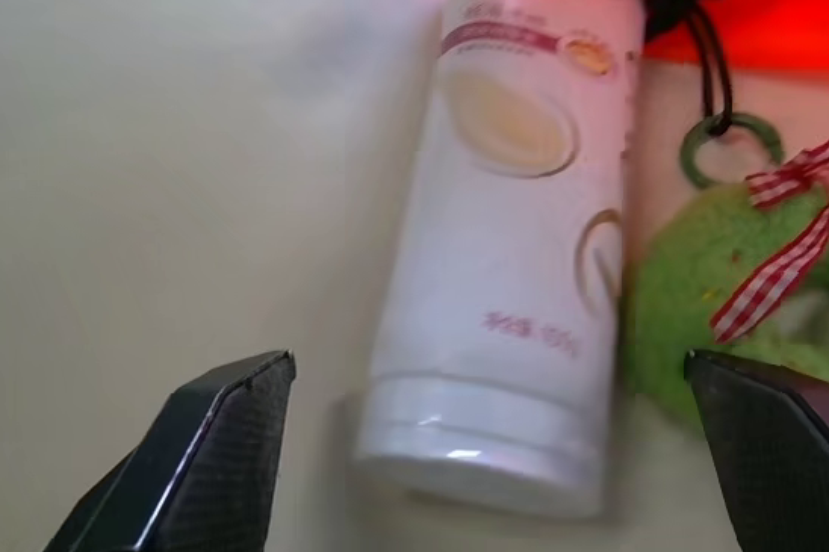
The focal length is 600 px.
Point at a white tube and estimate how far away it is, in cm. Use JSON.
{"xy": [487, 410], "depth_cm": 9.9}
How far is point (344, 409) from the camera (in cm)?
12.1
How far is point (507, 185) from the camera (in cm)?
11.6
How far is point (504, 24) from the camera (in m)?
0.131
